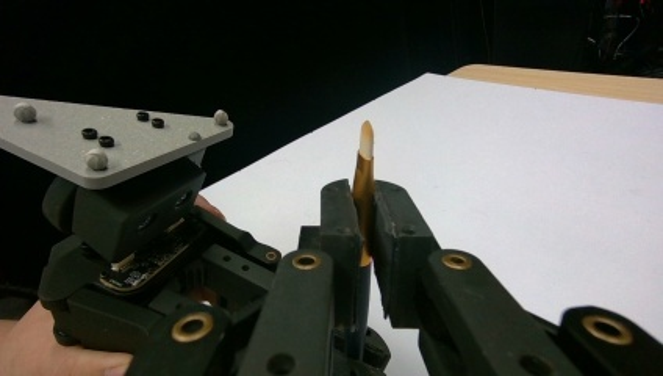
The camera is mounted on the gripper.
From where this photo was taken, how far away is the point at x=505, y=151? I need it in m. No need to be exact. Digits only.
0.35

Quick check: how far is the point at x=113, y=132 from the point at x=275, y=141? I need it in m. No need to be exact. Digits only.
1.19

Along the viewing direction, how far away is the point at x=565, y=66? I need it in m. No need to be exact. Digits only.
1.35

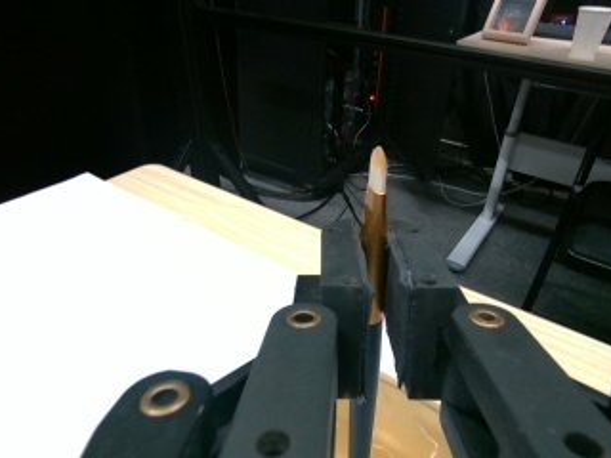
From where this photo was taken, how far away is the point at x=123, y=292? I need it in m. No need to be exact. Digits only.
0.40

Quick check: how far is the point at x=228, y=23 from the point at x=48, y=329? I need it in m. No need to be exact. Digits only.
1.12

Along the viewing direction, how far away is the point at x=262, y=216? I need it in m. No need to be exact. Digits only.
0.54

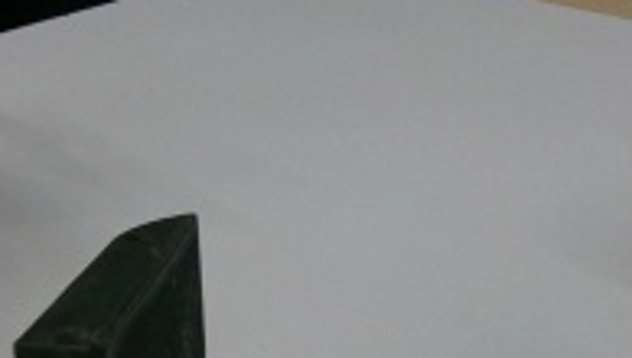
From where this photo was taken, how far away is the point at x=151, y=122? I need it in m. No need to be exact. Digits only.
0.40

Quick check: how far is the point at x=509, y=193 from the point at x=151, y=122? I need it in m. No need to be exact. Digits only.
0.20

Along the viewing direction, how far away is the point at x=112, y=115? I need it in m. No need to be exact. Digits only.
0.41

